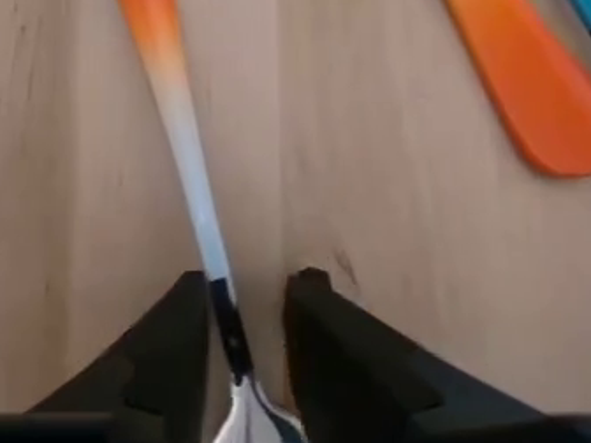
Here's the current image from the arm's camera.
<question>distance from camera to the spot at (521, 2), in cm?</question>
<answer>about 11.9 centimeters</answer>
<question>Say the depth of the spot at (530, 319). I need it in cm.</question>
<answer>about 11.9 centimeters</answer>
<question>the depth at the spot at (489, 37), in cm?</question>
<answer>about 11.7 centimeters</answer>
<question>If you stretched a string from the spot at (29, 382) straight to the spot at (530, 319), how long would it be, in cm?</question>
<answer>about 9.6 centimeters</answer>
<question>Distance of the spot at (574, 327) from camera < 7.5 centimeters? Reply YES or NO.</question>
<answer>NO</answer>
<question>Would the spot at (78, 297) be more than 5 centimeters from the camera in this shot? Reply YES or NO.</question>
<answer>YES</answer>
